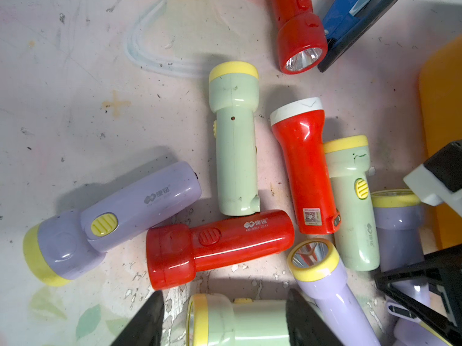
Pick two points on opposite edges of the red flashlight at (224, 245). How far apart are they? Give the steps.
Real span ≈ 11.9 cm
Edges: (147, 260), (294, 233)
Apparent span = √((294 - 147)² + (260 - 233)²) = 149 px
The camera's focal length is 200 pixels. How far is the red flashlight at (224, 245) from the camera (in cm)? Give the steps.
Distance = focal length × real span / apparent span = 200 × 11.9 / 149 = 16.0 cm
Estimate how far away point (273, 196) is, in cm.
21.5
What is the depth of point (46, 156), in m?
0.175
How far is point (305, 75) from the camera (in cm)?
23.3
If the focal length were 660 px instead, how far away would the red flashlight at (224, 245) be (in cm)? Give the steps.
Distance = focal length × real span / apparent span = 660 × 11.9 / 149 = 52.7 cm
